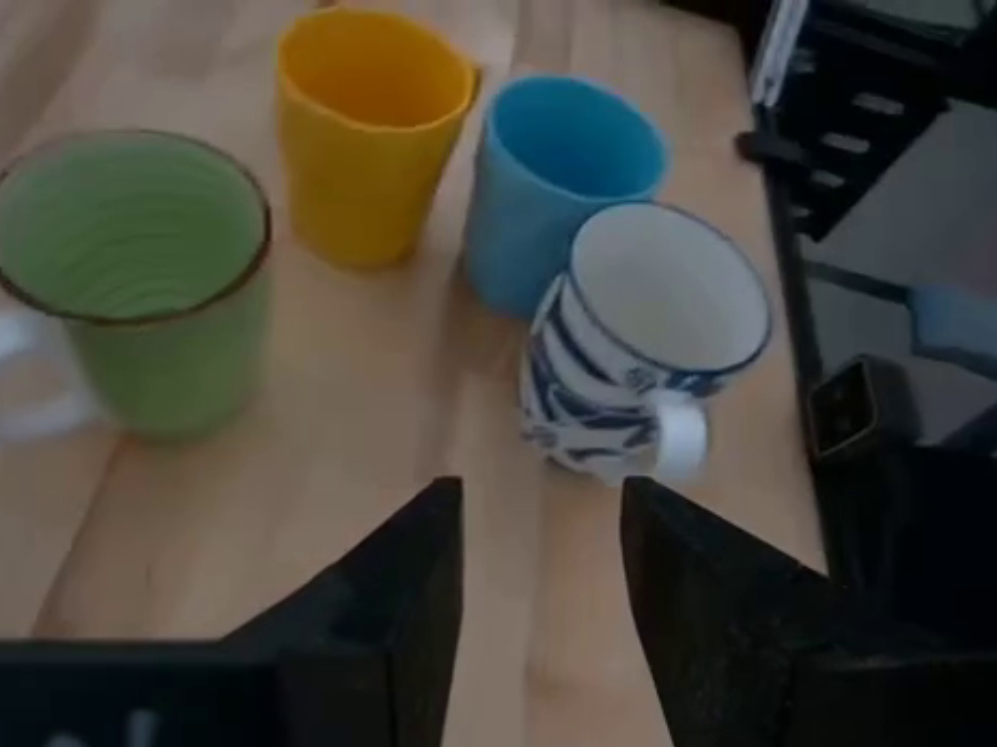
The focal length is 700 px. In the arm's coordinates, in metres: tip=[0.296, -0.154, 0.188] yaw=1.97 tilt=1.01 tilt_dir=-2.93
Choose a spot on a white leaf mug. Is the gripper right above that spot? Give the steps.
White leaf mug: at (642, 343)
Where the gripper would land: (375, 739)
Error right in the picture ≈ 0.076 m
Error up in the picture ≈ 0.125 m
Picture right, in the arm's axes = (cos(yaw), sin(yaw)) = (cos(1.97), sin(1.97)) = (-0.389, 0.921)
Picture up, in the arm's axes = (-sin(yaw), cos(yaw)) = (-0.921, -0.389)
Move = error right × picture right + error up × picture up = 0.076 × (-0.389, 0.921) + 0.125 × (-0.921, -0.389) = (-0.145, 0.021) m
New position = tip + move = (0.296, -0.154) + (-0.145, 0.021) = (0.151, -0.133) m
Distance to move = √((-0.145)² + 0.021²) = 0.147 m
Lined up (within 0.02 m)? 0.147 ≥ 0.02, so no
